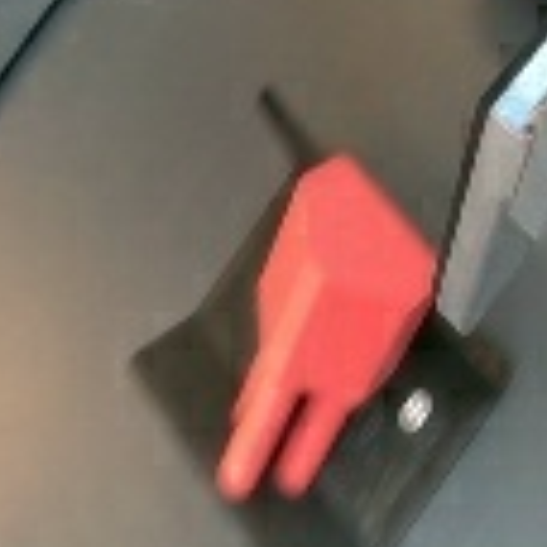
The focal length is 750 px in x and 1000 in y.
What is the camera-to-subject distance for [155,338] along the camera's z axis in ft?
1.103

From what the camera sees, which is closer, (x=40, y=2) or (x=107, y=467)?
(x=107, y=467)

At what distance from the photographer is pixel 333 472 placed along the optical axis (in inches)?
12.90

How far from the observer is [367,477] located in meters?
0.324

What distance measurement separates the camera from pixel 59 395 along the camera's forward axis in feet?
1.222

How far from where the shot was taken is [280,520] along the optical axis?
0.310 meters

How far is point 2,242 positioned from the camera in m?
0.393

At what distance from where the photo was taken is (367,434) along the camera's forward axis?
326 mm

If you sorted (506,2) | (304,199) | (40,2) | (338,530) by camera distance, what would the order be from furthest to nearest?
(40,2) > (506,2) > (338,530) > (304,199)

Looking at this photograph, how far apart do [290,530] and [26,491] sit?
14.3cm

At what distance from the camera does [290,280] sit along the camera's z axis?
0.256 m

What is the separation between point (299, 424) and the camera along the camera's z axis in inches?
12.08

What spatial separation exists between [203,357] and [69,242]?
0.308 feet

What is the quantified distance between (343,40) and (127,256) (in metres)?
0.133

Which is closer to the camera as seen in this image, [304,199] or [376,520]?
[304,199]

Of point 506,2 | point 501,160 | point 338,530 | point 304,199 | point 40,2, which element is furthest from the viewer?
point 40,2

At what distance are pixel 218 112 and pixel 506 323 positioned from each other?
0.512ft

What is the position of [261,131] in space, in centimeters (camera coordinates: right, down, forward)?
(-0.6, -5.2, 36.5)

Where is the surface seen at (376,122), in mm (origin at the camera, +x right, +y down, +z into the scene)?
(48, -53, 352)

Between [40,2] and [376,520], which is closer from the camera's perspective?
[376,520]

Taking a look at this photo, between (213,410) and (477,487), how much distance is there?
0.114 m

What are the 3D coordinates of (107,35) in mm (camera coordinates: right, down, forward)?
(-89, -95, 395)

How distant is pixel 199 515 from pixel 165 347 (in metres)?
0.061
